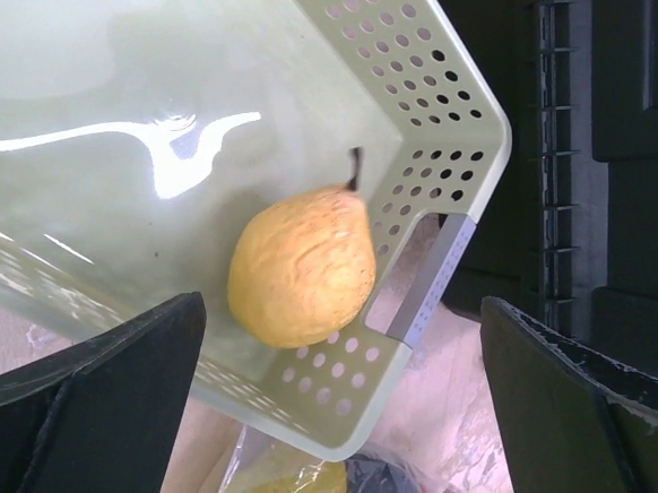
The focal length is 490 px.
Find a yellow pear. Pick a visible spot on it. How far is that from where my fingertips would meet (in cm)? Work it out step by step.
Where the fingertips would meet: at (340, 304), depth ≈ 14.8 cm
Yellow pear: at (303, 258), depth ≈ 22.3 cm
Ahead = object depth − fingertip depth = 22.3 − 14.8 = 7.5 cm
Right of the fingertips ≈ -2.1 cm
Down from the fingertips ≈ -0.9 cm
Distance = √(ahead² + right² + down²) = √(7.5² + (-2.1)² + (-0.9)²) = 7.8 cm
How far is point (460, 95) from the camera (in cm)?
28.2
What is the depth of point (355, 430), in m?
0.23
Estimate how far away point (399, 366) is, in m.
0.24
